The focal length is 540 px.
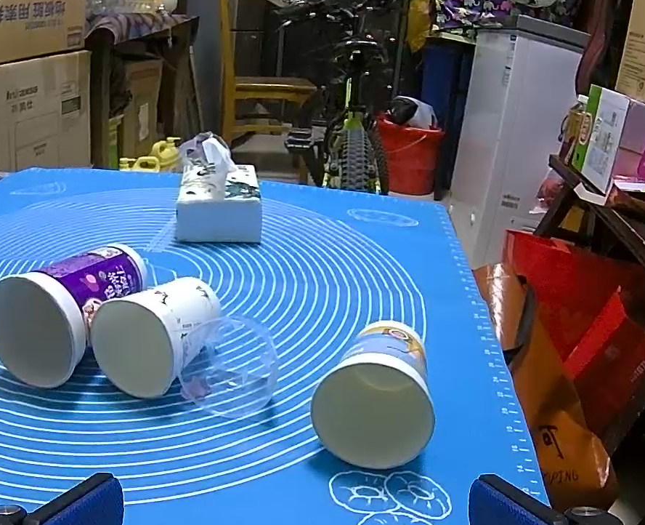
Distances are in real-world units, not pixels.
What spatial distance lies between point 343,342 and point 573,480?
0.475m

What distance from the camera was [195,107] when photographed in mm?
2250

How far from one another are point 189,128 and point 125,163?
615 millimetres

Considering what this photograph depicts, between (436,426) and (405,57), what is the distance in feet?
8.338

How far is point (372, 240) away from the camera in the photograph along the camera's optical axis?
61.7cm

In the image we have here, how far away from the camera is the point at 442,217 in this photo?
0.730 meters

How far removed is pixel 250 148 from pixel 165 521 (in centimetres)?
263.7

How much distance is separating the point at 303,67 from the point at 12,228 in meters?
2.912

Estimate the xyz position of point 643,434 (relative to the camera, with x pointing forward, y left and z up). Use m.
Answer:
(0.672, -0.480, -0.233)

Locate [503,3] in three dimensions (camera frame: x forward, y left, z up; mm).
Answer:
(1908, -712, 1055)

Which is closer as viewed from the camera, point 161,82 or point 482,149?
point 482,149

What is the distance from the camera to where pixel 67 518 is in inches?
3.65

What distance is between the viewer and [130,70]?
1621 mm

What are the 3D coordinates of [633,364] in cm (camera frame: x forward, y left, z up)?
(77.5, -51.1, -14.8)

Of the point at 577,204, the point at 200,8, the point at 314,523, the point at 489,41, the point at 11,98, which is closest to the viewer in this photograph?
the point at 314,523

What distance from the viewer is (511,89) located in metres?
1.432

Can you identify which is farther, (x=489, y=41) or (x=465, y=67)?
(x=465, y=67)

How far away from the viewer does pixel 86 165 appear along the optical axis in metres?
1.417

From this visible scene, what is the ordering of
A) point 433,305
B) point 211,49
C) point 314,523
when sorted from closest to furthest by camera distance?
point 314,523
point 433,305
point 211,49

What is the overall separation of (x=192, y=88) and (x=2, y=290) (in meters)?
2.056

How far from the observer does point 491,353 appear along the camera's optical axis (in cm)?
42.4

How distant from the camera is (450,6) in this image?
199.5 cm

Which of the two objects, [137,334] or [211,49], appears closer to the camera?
[137,334]
